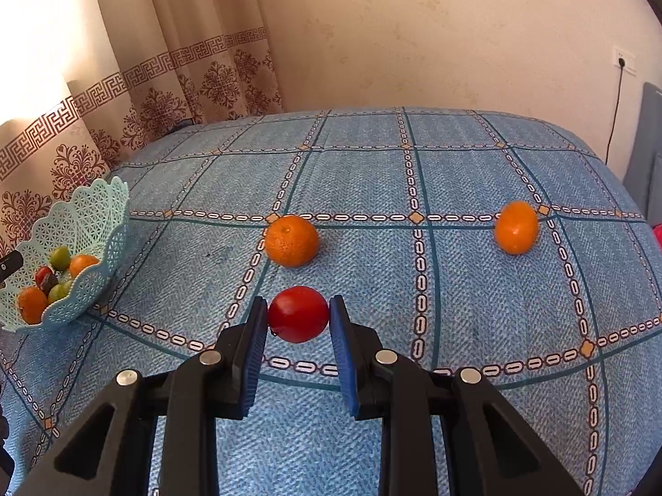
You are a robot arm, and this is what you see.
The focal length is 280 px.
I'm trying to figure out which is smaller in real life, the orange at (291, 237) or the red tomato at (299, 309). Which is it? the red tomato
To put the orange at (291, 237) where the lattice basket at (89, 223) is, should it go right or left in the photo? left
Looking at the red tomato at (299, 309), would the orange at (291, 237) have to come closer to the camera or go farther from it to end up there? closer
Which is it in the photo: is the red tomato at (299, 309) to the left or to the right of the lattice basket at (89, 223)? right
